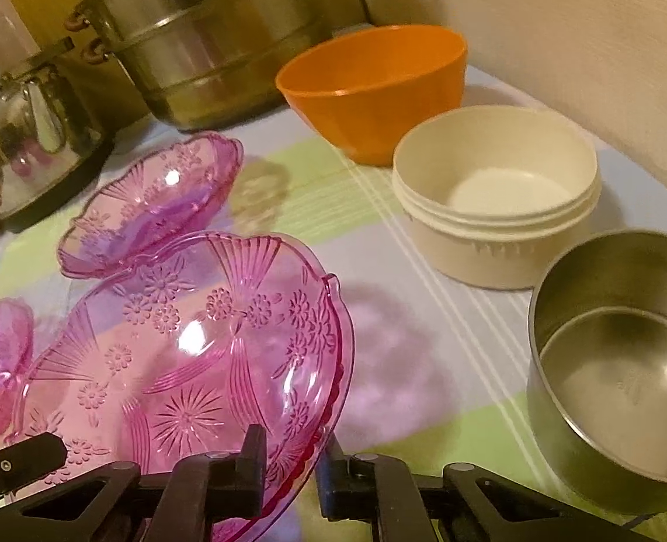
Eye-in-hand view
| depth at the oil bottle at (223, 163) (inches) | Not visible. |
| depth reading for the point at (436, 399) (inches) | 7.0 |
